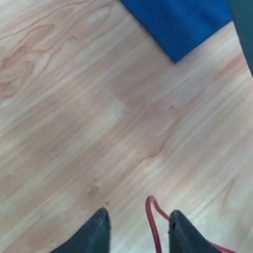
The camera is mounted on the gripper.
Prompt: I need to know which of the spot at x=72, y=202 and the spot at x=100, y=48 is farther from the camera. Return JSON.
Response: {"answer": "spot at x=100, y=48"}

Prompt: I need to know which of the spot at x=129, y=240 and the spot at x=107, y=52 is farther from the camera. Return JSON.
Response: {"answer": "spot at x=107, y=52"}

Prompt: Q: distance between the spot at x=100, y=48 and the spot at x=107, y=52? Report lengths in mm. Return JSON.
Response: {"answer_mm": 6}

Prompt: How far back from the lens is the spot at x=215, y=209? Report lengths in mm. Return JSON.
Response: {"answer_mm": 325}

Prompt: quick q: the spot at x=12, y=71 under 200 millimeters from the cam? Return JSON.
Response: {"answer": false}

Prompt: How far away from the viewer does the spot at x=111, y=58 sit? Report lengths in mm. Return JSON.
Response: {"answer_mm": 342}

